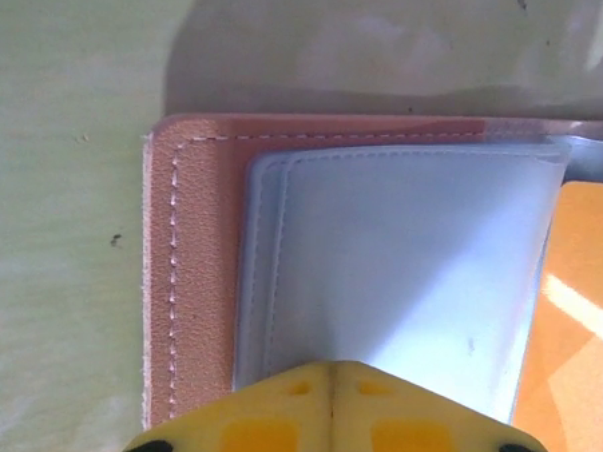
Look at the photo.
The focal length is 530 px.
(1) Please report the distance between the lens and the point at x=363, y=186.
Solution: approx. 3.3 in
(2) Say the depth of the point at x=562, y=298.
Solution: approx. 4.4 in
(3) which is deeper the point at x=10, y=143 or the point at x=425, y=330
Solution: the point at x=425, y=330
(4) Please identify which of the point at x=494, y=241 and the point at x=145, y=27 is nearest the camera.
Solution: the point at x=145, y=27
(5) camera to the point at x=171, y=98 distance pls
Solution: approx. 2.8 in
